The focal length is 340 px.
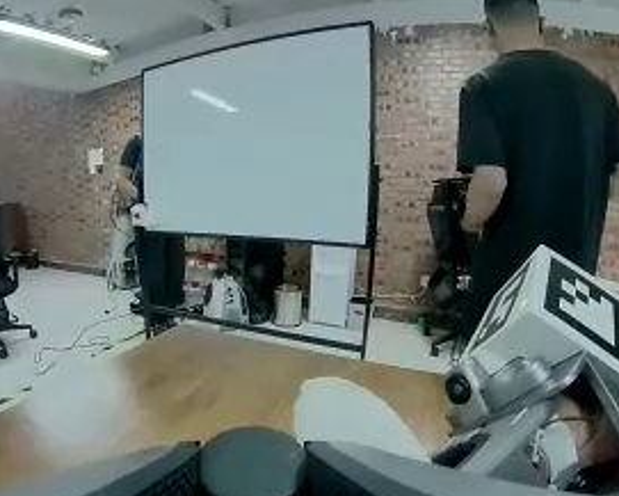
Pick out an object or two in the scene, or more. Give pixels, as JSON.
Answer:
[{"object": "round black cap", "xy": [254, 492]}]

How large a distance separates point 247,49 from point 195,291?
87.14 inches

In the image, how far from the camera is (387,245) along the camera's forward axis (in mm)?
2947

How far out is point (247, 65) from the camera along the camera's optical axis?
4.745 ft

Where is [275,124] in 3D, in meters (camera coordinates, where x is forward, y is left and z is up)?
(1.443, 0.137, 0.531)

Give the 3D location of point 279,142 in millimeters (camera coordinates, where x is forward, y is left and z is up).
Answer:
(1446, 119, 450)

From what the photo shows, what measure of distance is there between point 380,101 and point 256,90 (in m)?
1.714

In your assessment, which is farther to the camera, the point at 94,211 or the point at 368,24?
the point at 94,211

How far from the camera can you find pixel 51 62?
3.223 m

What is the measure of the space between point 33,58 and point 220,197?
12.060 feet

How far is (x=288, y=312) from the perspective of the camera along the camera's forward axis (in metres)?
2.712

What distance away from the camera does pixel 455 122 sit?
2.687 metres

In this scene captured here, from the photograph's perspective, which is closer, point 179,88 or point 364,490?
point 364,490

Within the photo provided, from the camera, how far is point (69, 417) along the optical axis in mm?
343

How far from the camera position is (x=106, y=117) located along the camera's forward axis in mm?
3749

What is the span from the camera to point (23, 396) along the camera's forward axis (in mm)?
1333

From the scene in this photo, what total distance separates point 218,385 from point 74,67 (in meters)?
4.881

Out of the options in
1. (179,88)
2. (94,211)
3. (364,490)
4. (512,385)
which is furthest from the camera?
(94,211)
